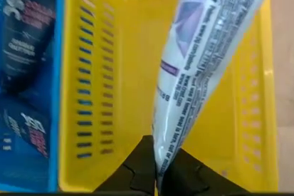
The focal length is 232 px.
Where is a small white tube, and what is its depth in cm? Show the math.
Pixel: (204, 54)
Opposite edges: (162, 54), (217, 84)
Size in the image = sqrt((217 - 162)^2 + (84 - 54)^2) = 63 px
Real size: about 1.9 cm
Distance = focal length * real size / size in the image = 232 * 1.9 / 63 = 7.0 cm
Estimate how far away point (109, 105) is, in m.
0.18
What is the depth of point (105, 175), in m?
0.15
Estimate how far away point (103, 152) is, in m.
0.17
